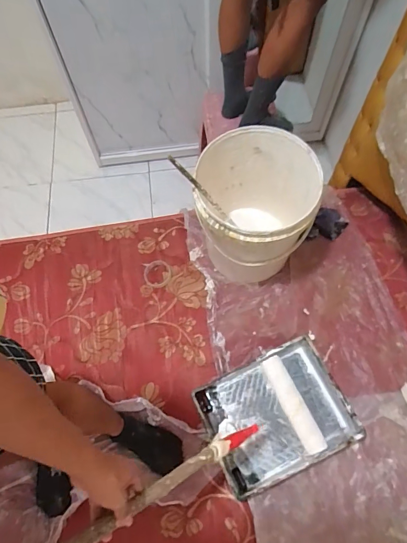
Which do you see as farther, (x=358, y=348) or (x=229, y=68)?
(x=229, y=68)

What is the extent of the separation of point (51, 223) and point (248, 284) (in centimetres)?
112.6

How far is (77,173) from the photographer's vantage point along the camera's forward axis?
175.1 centimetres

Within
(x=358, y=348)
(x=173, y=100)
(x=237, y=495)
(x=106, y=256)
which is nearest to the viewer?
(x=237, y=495)

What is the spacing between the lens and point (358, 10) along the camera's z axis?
1362 millimetres

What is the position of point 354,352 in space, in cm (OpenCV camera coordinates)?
(42.2, 22.5, 100.7)

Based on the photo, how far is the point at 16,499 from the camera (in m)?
0.94

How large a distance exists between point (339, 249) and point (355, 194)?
0.746 feet

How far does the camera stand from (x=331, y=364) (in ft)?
3.27

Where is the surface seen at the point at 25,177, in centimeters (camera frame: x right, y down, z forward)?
(-85.5, -45.3, 173.5)

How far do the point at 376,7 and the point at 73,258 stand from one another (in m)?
1.39

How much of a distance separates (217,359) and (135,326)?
268 mm

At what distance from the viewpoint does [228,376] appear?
0.97m

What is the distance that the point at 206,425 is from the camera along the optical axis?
3.012ft

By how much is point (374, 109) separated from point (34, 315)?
114.1cm

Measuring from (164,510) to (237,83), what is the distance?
1300mm

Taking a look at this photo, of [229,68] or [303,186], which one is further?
[229,68]

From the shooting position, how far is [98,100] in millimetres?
1531

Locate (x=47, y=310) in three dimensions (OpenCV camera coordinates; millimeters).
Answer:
(-476, 120, 1102)

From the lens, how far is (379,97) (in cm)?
94.9

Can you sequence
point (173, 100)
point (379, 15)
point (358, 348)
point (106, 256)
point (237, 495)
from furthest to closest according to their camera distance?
1. point (173, 100)
2. point (379, 15)
3. point (106, 256)
4. point (358, 348)
5. point (237, 495)

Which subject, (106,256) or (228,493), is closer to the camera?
(228,493)

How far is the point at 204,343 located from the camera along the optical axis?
104.5 cm
